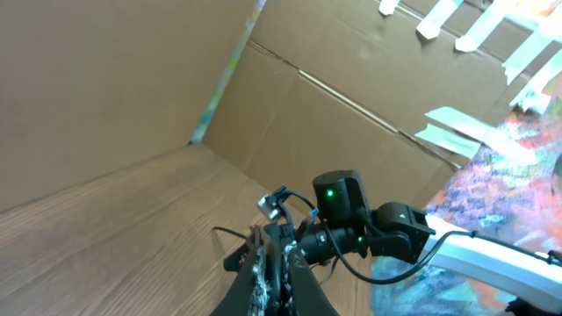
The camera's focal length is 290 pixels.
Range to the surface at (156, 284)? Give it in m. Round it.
About 0.58 m
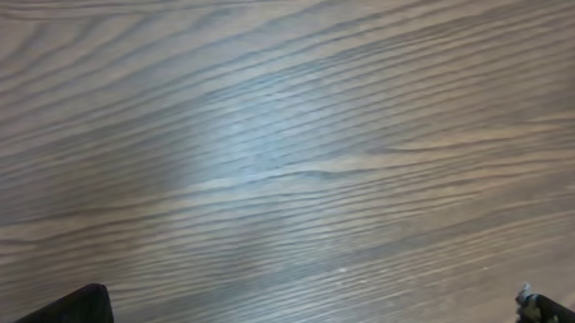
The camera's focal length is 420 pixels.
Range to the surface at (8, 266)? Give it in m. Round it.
About 0.27 m
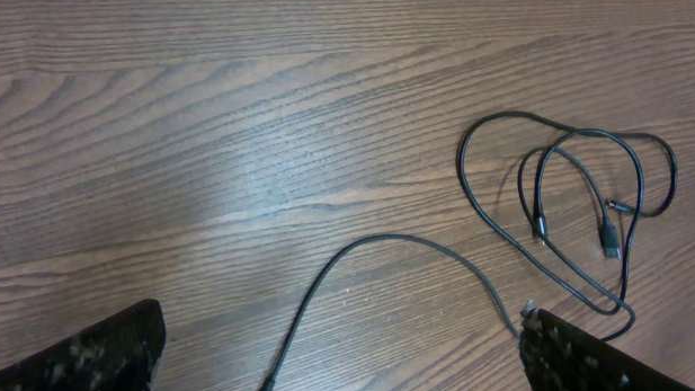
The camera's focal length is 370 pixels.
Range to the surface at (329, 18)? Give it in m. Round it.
About 0.32 m
